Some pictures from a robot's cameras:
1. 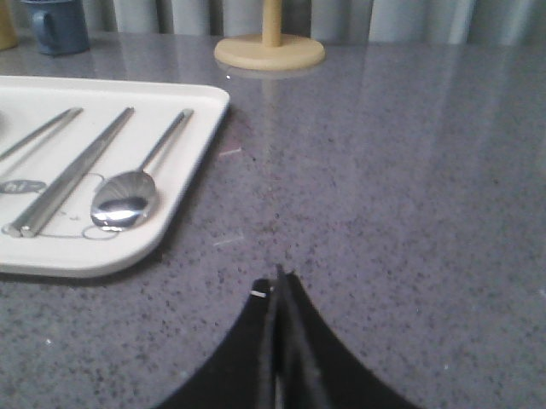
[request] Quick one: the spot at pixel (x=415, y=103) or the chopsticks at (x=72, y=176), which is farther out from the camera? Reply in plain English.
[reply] Looks like the spot at pixel (x=415, y=103).
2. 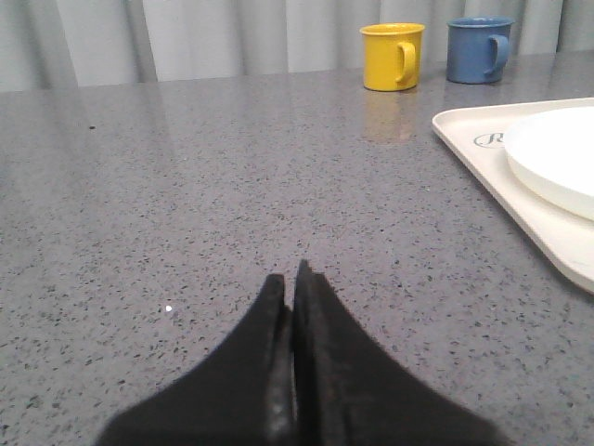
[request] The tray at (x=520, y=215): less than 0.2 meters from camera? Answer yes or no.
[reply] no
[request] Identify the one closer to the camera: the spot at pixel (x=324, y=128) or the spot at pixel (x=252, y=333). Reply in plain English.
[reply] The spot at pixel (x=252, y=333) is closer.
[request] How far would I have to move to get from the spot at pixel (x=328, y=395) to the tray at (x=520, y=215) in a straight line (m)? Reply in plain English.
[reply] Around 0.221 meters, point to point.
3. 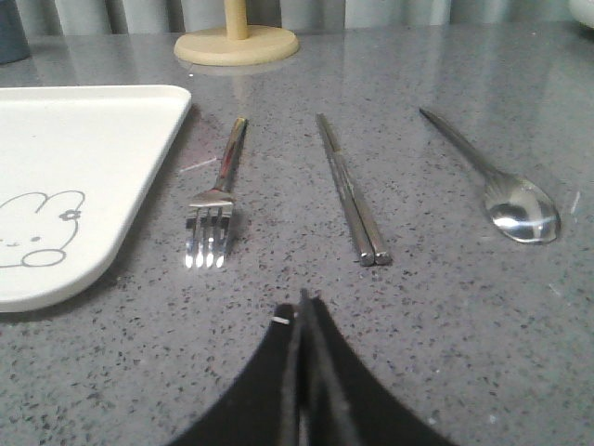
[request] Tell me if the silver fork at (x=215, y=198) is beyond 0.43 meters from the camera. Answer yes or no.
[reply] no
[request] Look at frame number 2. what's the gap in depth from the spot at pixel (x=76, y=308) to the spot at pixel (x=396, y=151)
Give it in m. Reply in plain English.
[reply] Looks like 0.153 meters.
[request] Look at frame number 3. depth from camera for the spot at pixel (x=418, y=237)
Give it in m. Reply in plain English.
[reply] It's 0.235 meters away.
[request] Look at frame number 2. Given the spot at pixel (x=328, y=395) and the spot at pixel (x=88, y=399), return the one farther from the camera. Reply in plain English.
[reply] The spot at pixel (x=88, y=399), it's more distant.
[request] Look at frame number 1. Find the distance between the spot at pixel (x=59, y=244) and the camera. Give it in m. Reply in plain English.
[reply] Maybe 0.233 meters.
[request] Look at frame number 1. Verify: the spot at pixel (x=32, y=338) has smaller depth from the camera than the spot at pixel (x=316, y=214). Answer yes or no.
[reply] yes
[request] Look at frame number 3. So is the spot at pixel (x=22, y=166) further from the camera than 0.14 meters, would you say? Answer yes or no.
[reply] yes
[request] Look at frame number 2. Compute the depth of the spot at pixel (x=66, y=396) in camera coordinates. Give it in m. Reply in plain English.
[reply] 0.182 meters from the camera.
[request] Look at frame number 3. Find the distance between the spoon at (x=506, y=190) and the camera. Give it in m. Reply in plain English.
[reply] The camera is 0.257 meters from the spoon at (x=506, y=190).
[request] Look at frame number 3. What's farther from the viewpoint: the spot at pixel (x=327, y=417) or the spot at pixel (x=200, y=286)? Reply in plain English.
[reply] The spot at pixel (x=200, y=286), it's more distant.
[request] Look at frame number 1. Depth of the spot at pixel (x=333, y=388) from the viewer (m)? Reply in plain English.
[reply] The depth is 0.065 meters.
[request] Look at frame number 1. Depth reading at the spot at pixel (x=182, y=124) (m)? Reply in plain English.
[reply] Depth: 0.367 meters.
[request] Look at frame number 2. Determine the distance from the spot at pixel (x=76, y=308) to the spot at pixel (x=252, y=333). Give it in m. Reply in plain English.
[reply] Best guess: 0.178 meters.
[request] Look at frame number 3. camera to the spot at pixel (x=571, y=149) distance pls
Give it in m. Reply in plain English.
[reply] Depth: 0.313 meters.
